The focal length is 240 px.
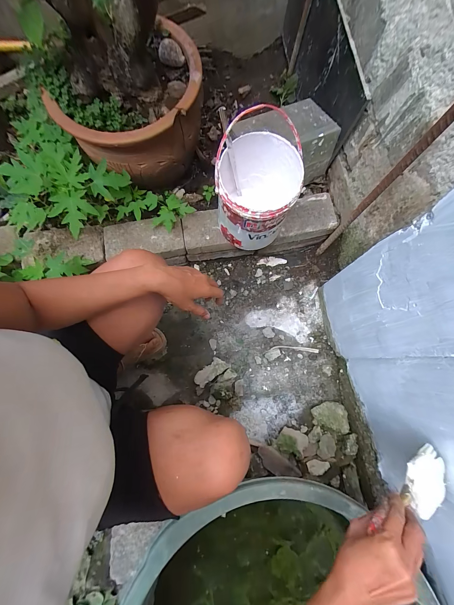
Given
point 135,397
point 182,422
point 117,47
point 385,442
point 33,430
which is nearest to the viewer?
point 33,430

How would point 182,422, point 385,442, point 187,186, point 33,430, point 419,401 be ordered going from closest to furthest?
point 33,430 → point 182,422 → point 419,401 → point 385,442 → point 187,186

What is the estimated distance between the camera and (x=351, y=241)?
654 millimetres

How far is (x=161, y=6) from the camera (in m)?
0.637

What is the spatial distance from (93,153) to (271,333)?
0.672 metres

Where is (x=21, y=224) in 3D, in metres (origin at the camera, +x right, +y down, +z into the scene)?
(-0.549, -0.208, 0.643)

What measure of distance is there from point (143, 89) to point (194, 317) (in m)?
0.583

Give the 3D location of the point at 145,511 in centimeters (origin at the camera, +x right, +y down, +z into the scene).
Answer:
(-13.2, 34.1, 39.2)

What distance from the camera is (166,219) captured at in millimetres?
626

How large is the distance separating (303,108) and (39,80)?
0.634 meters

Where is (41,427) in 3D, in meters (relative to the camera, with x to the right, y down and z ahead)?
(-0.169, 0.114, 0.220)

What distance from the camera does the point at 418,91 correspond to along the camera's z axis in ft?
1.420

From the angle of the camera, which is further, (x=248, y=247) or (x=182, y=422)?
(x=248, y=247)

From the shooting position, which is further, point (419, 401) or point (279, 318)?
point (279, 318)

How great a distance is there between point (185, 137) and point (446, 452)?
83.8 centimetres

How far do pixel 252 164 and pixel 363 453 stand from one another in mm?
777

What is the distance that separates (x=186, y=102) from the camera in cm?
52.6

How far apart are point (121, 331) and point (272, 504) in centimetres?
53.0

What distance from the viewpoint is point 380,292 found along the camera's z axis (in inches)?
18.44

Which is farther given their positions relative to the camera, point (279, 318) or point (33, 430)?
point (279, 318)

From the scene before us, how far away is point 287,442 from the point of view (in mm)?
642

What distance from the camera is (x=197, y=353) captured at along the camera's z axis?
724 millimetres

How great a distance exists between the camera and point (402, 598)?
0.258 m
